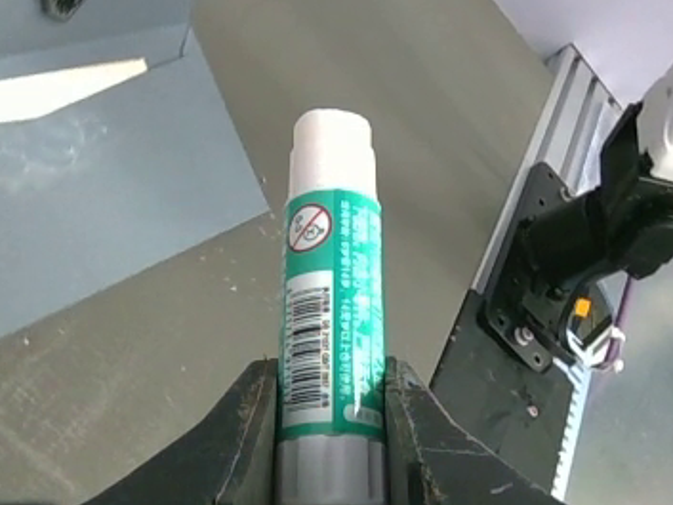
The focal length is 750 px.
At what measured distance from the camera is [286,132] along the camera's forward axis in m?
0.458

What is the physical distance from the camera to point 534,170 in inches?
24.75

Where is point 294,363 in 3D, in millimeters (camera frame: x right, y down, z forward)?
(-7, 19, 128)

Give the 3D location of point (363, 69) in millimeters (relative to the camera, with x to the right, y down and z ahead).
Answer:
(19, -129, 534)

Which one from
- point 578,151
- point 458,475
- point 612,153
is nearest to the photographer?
point 458,475

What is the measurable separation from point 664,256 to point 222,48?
307 mm

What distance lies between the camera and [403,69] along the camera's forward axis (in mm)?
568

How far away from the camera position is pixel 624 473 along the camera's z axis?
546mm

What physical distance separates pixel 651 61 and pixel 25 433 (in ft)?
2.308

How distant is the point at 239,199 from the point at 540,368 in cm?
25.0

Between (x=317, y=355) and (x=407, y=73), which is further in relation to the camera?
(x=407, y=73)

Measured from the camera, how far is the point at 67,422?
0.304m

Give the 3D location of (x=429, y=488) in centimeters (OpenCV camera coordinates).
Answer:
(1.1, 2.7, 8.4)

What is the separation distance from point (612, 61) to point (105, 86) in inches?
22.86

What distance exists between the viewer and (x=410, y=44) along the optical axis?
0.588m

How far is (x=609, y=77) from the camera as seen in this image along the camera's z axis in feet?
2.605

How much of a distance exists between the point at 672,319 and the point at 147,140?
53.0 cm

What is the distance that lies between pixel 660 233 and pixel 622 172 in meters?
0.045

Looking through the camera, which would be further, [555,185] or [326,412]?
[555,185]

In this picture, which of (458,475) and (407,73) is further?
(407,73)

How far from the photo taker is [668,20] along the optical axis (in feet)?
2.410

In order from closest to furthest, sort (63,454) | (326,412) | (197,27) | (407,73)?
1. (326,412)
2. (63,454)
3. (197,27)
4. (407,73)

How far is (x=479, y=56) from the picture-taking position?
2.149ft
